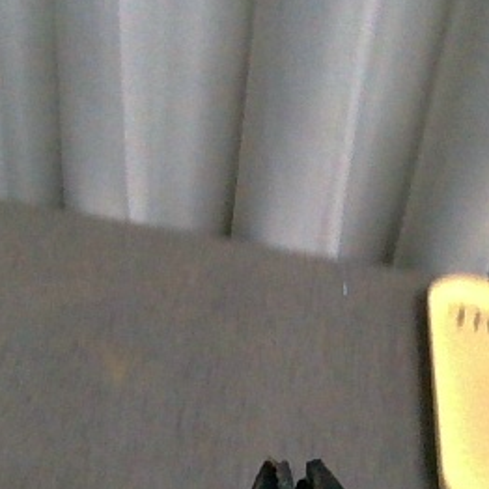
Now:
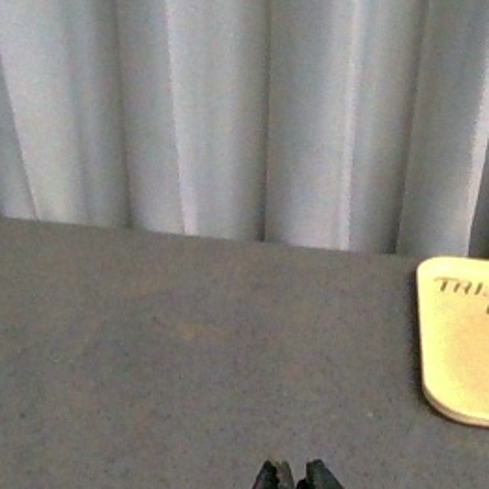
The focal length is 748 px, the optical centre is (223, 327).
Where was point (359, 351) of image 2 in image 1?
[350, 411]
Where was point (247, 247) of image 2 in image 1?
[208, 246]
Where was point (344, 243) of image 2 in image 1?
[333, 246]
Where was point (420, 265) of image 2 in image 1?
[433, 287]
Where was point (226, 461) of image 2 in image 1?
out of view
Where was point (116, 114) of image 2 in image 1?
[47, 59]
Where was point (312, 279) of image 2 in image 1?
[290, 295]
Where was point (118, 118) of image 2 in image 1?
[49, 64]
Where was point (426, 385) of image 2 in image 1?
[441, 468]
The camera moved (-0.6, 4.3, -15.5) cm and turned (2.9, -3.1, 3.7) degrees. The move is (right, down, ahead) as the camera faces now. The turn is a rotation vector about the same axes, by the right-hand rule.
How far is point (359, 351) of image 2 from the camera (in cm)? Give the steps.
In image 1: (350, 411)
Lens distortion: small
Corrected for the turn = (350, 411) rotated by (-2.9, 3.1, -3.7) degrees = (400, 441)
Shift in y = 441 - 351 = 90 px
Pixels from centre = 441 - 327 = 114 px
Depth = (focal length * move down - pixels from centre * move ahead) / shift = (748 * 4.3 - 114 * (-15.5)) / 90 = (3216.4 - (-1767)) / 90 = 4983.4 / 90 = 55.4 cm
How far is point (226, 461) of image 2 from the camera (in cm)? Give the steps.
In image 1: out of view, so can't triangulate
Estimated depth ~ 45.5 cm
